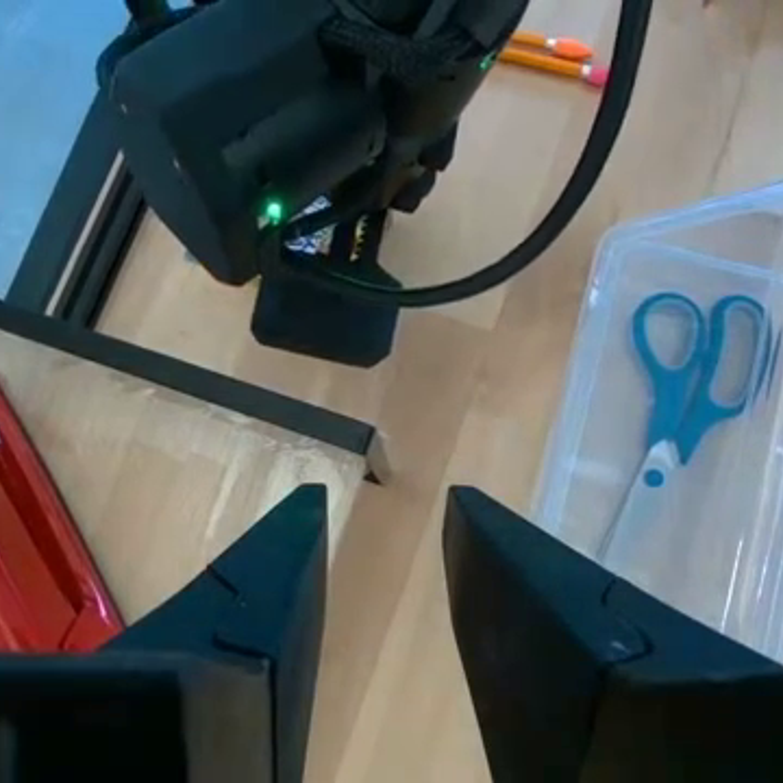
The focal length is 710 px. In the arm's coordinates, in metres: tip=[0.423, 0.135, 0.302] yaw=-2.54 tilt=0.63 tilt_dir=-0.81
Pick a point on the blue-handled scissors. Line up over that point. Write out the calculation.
Blue-handled scissors: pixel (688, 412)
Going straight down, the gripper lands at: (405, 572)
Gap right in the picture: about 0.163 m
Gap up in the picture: about 0.087 m
Picture right, in the arm's axes = (cos(yaw), sin(yaw)) = (cos(-2.54), sin(-2.54)) = (-0.824, -0.566)
Picture up, in the arm's axes = (-sin(yaw), cos(yaw)) = (0.566, -0.824)
Move = gap right * picture right + gap up * picture up = 0.163 * (-0.824, -0.566) + 0.087 * (0.566, -0.824) = (-0.085, -0.164) m
Goal = tip + move = (0.423, 0.135) + (-0.085, -0.164) = (0.338, -0.029) m
Length of the move = sqrt((-0.085)^2 + (-0.164)^2) = 0.185 m
Already lined up (within 0.02 m)? 0.185 >= 0.02, so no
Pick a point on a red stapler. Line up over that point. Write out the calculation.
Red stapler: pixel (1, 573)
Going straight down, the gripper lands at: (405, 572)
Gap right in the picture: about -0.128 m
Gap up in the picture: about -0.005 m
Picture right, in the arm's axes = (cos(yaw), sin(yaw)) = (cos(-2.54), sin(-2.54)) = (-0.824, -0.566)
Picture up, in the arm's axes = (-sin(yaw), cos(yaw)) = (0.566, -0.824)
Move = gap right * picture right + gap up * picture up = -0.128 * (-0.824, -0.566) + (-0.005) * (0.566, -0.824) = (0.103, 0.077) m
Goal = tip + move = (0.423, 0.135) + (0.103, 0.077) = (0.526, 0.212) m
Length of the move = sqrt(0.103^2 + 0.077^2) = 0.129 m
Already lined up (within 0.02 m)? 0.129 >= 0.02, so no
